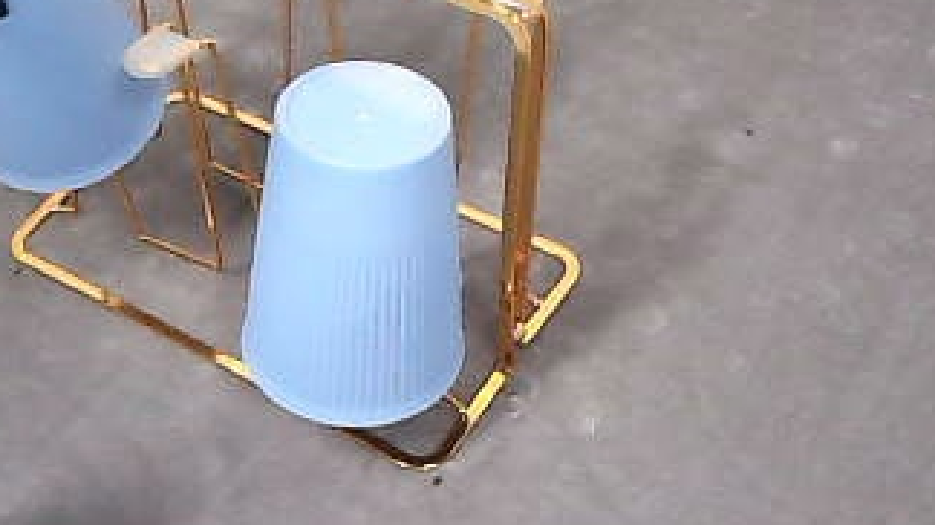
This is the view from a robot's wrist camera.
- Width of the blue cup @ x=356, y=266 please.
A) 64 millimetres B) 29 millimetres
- A) 64 millimetres
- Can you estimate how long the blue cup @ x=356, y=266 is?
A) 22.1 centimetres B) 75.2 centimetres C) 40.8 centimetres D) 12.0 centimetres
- D) 12.0 centimetres
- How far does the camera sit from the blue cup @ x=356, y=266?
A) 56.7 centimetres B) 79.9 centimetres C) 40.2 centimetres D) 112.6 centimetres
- C) 40.2 centimetres
